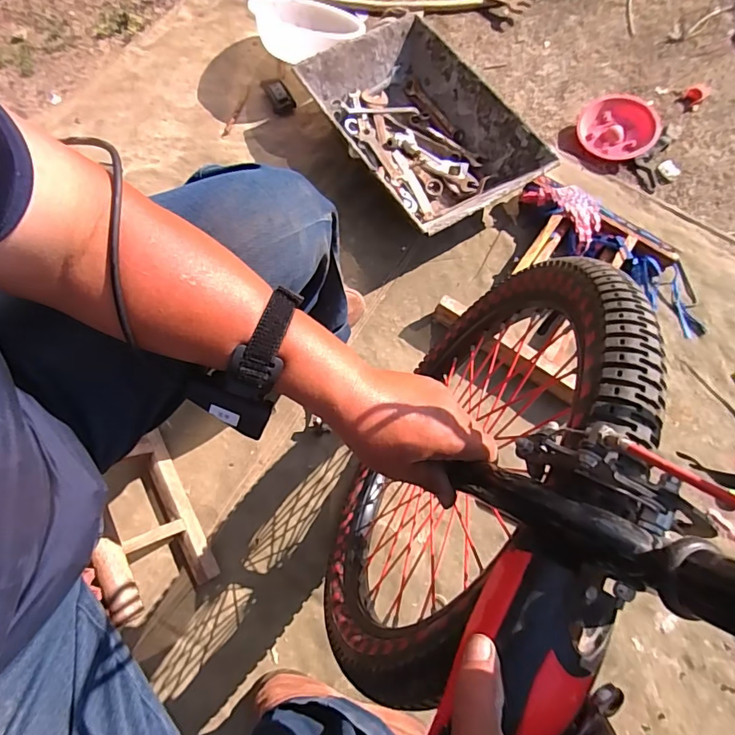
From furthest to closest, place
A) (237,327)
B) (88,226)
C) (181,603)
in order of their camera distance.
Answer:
(181,603), (237,327), (88,226)

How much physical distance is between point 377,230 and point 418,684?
770 millimetres

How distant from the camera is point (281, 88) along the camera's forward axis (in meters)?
1.025

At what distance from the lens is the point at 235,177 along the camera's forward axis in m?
0.381

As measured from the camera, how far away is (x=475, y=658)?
0.259 m

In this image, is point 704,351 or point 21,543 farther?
point 704,351

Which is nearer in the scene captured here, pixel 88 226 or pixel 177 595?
pixel 88 226

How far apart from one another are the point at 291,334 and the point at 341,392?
0.055m

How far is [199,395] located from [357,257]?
2.058ft

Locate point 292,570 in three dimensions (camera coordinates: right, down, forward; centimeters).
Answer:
(-12.1, 32.4, 71.8)

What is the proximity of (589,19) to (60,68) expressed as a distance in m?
1.272

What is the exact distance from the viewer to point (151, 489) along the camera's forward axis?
738 millimetres

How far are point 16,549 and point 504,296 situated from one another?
0.546m

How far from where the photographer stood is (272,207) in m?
0.369

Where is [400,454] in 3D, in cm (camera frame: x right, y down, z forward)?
(2.3, 6.5, 34.3)

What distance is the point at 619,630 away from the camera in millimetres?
721

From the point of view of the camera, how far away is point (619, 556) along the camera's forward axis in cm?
25.9

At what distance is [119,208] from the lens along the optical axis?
0.890 feet

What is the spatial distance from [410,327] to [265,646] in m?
0.580

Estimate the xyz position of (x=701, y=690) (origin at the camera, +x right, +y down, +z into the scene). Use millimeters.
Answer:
(488, 476, 705)

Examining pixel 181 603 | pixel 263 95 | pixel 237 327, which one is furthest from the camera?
pixel 263 95

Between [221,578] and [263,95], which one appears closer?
[221,578]

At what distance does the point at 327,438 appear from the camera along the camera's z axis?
0.791 metres
